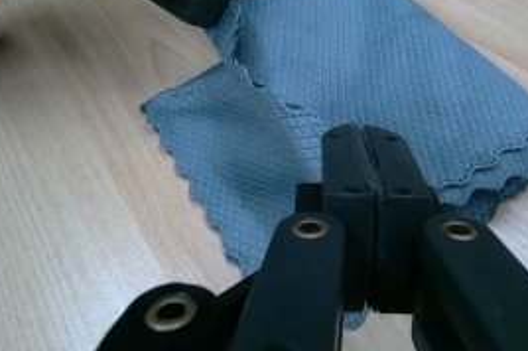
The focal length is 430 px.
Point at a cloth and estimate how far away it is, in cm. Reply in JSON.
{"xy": [341, 56], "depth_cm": 17.2}
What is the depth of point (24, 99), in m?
0.200
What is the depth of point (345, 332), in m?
0.129
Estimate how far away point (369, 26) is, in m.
0.180
